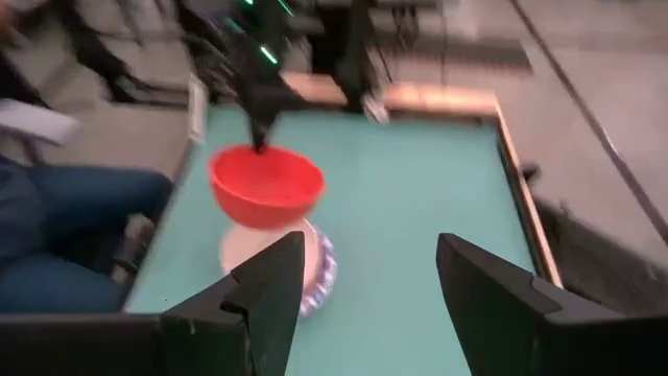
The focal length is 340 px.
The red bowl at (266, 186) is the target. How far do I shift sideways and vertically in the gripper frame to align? Left by 11 centimetres, down by 10 centimetres.
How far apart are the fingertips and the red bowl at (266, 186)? ~38 centimetres.
